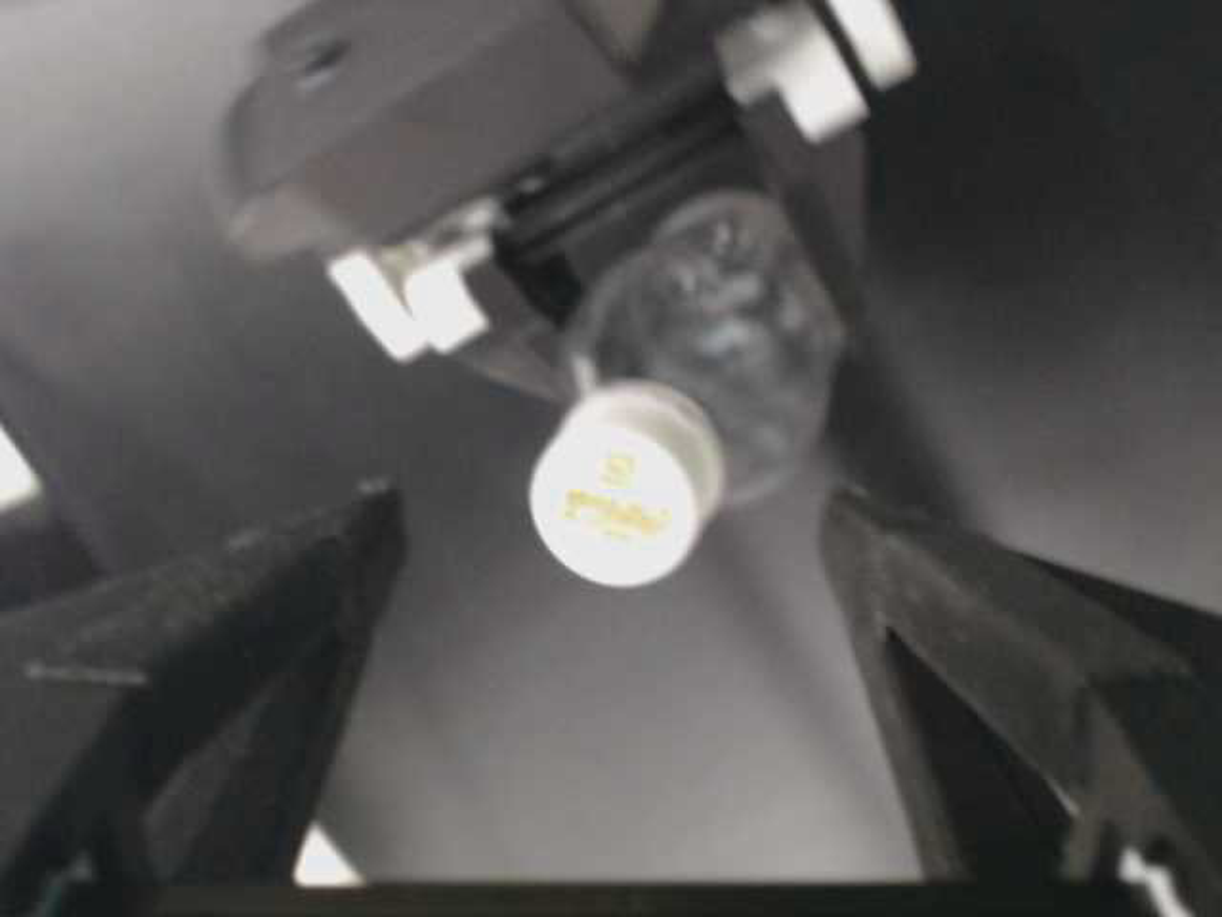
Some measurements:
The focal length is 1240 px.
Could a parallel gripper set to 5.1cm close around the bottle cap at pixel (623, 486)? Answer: Yep.
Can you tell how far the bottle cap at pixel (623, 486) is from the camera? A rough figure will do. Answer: 8in.
